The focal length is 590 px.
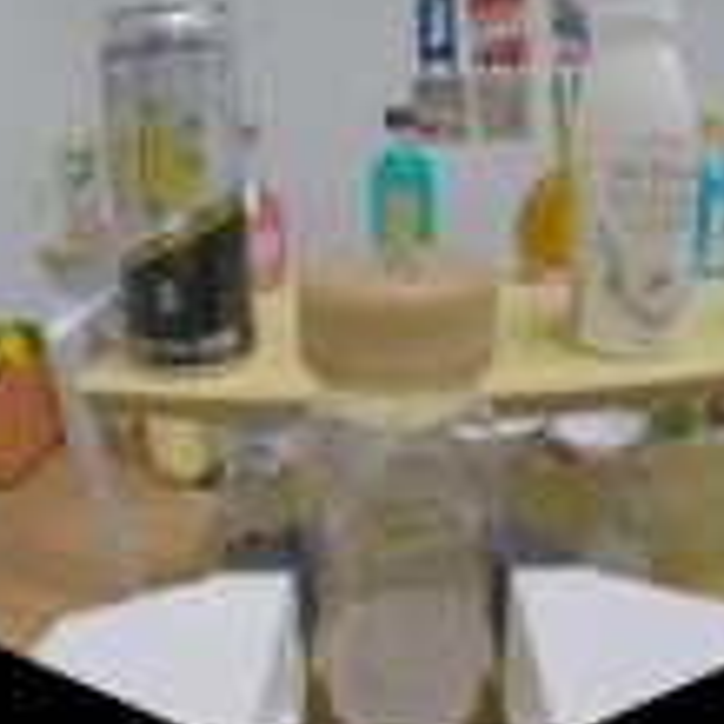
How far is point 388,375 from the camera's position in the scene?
8.8cm

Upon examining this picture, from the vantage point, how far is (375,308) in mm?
85

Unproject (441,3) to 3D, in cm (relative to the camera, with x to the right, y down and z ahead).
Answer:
(27.1, -121.4, 169.9)

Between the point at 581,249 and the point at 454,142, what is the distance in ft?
6.05

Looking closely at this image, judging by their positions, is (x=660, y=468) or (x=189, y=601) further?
(x=660, y=468)

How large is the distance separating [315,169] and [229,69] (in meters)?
1.87

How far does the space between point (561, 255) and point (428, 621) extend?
25.4cm

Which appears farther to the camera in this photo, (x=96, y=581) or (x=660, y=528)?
(x=96, y=581)

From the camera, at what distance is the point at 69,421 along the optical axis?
0.708 ft

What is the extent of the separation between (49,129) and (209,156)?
139.9 centimetres

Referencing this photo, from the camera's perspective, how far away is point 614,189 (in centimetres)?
19.0

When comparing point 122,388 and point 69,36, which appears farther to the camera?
point 69,36

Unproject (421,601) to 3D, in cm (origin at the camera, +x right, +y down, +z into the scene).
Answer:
(1.0, 4.5, 10.2)

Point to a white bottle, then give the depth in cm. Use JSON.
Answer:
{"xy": [634, 169], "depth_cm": 18.3}

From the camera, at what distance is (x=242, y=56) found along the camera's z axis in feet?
5.99

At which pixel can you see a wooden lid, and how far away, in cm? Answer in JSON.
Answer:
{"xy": [401, 322], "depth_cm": 8.5}

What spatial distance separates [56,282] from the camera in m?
1.37

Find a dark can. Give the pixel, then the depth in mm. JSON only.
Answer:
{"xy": [176, 182], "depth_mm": 192}

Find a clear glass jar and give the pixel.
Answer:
(401,554)

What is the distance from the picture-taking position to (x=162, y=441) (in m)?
0.70

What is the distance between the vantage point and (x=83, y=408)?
0.22 meters
